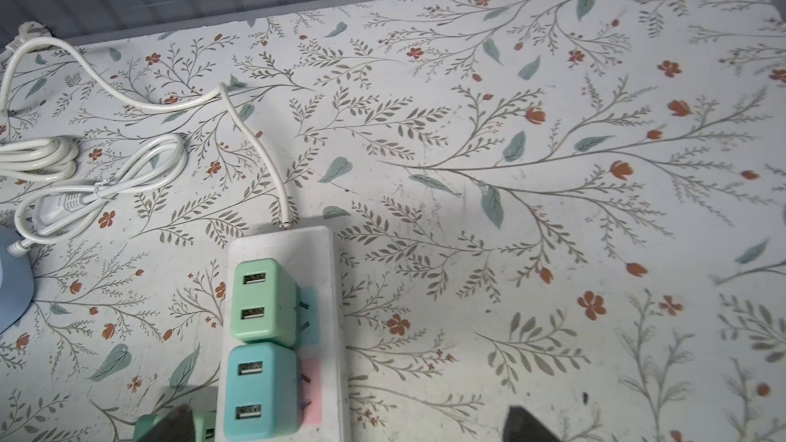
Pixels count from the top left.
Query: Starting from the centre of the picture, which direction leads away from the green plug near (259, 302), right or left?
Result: Right
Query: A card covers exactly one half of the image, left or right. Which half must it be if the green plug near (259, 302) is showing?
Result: Right
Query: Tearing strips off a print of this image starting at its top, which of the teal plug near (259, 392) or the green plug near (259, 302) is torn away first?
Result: The green plug
